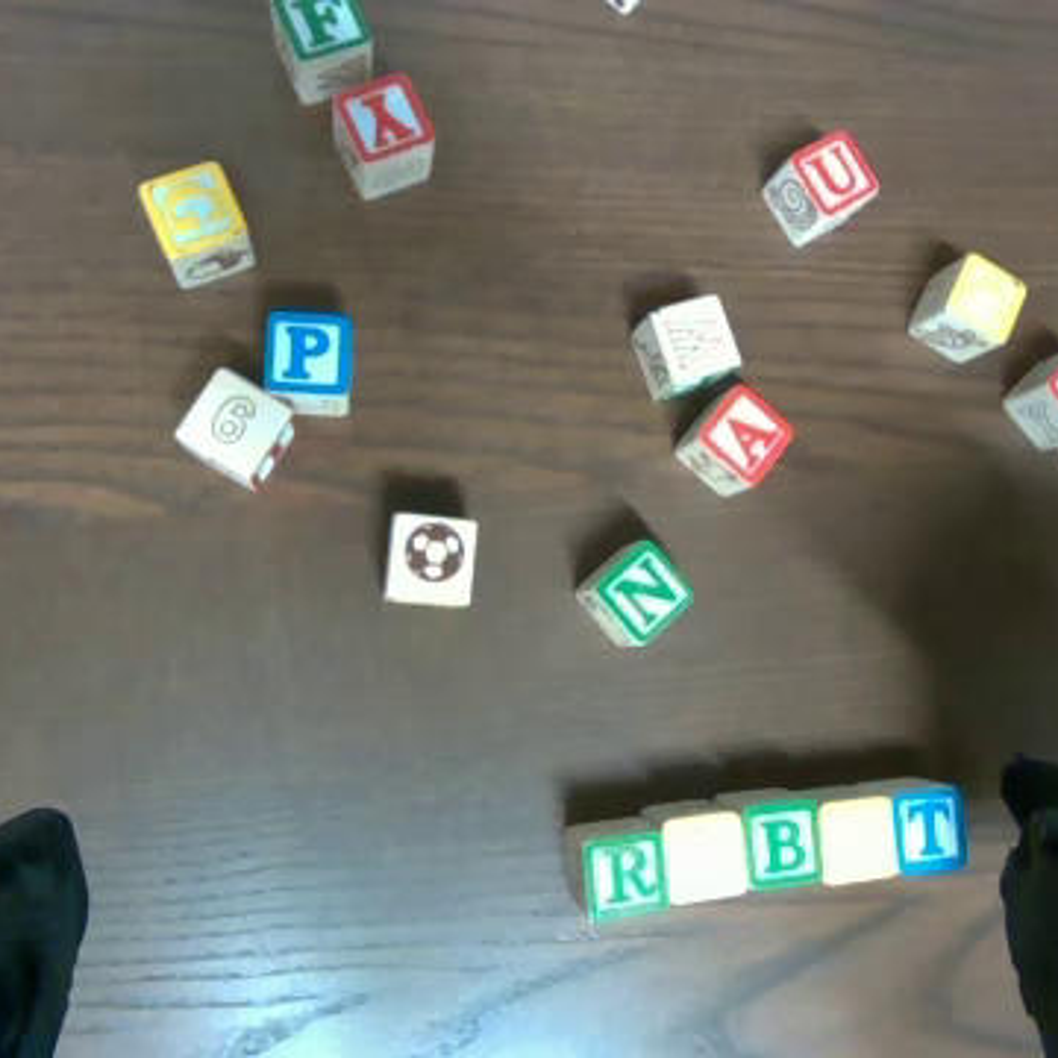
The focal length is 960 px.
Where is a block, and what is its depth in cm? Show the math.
Pixel: (192, 210)
Edge pixels: (177, 173), (221, 279)
Size in pixels = √((221 - 177)² + (279 - 173)²) = 115 px
Physical size ≈ 3.9 cm
Distance from the camera = focal length · physical size / size in pixels = 960 · 3.9 / 115 = 32.6 cm
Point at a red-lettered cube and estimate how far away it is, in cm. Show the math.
Pixel: (742, 436)
Edge pixels: (703, 481), (769, 406)
Size in pixels = √((769 - 703)² + (481 - 406)²) = 100 px
Physical size ≈ 3.9 cm
Distance from the camera = focal length · physical size / size in pixels = 960 · 3.9 / 100 = 37.4 cm
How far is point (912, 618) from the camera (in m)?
0.41
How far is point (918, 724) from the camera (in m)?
0.40
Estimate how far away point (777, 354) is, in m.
0.41
